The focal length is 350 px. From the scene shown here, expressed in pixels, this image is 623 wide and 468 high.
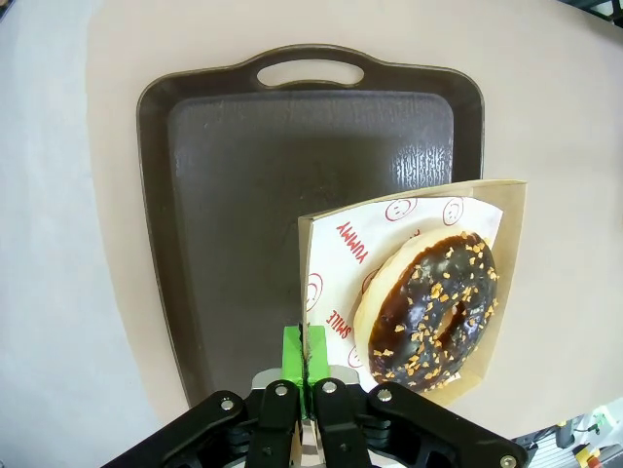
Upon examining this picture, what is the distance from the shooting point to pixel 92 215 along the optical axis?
322 mm

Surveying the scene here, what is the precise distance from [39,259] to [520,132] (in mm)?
570

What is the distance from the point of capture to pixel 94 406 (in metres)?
0.512

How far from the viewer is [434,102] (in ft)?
0.904

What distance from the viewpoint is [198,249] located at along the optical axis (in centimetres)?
31.4

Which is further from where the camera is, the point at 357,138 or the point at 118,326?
the point at 118,326

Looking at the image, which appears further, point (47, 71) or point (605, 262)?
point (605, 262)

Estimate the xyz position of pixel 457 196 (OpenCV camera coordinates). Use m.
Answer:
(0.064, -0.018, 0.145)

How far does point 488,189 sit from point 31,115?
0.419 m

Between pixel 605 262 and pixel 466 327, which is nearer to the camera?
pixel 466 327

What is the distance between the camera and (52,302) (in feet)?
1.304

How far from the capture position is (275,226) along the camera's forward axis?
12.12 inches

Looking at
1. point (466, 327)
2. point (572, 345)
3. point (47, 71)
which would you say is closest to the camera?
point (466, 327)

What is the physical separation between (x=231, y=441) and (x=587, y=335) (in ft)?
1.622

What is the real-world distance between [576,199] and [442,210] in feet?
0.937

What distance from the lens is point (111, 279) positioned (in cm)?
33.1

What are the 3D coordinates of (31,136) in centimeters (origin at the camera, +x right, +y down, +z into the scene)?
(-30.3, -11.0, 28.5)

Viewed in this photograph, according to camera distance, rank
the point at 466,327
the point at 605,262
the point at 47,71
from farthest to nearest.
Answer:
the point at 605,262 → the point at 47,71 → the point at 466,327

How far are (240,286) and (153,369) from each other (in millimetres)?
164

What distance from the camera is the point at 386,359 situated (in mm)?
141

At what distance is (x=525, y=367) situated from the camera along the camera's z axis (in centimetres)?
37.3

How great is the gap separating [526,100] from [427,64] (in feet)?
0.349

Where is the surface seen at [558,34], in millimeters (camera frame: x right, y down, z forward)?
(252, -208, 250)
